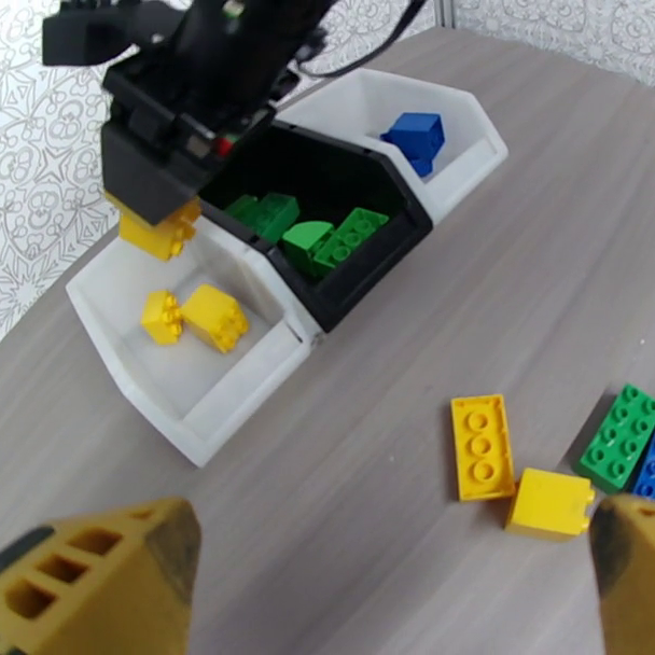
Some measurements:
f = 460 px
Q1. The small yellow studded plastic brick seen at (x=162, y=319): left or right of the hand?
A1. left

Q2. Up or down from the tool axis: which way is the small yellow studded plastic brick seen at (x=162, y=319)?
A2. down

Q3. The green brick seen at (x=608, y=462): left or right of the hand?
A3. right

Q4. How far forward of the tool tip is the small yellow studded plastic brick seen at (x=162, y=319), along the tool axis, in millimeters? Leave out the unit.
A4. 227

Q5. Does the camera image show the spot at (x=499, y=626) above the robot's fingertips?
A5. no

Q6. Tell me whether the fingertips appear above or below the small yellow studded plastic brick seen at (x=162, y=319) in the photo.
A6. below

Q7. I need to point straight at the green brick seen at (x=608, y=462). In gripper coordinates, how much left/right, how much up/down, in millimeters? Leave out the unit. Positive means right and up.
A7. (128, -95)

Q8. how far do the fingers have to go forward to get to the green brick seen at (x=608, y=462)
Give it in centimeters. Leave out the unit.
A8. 10.2

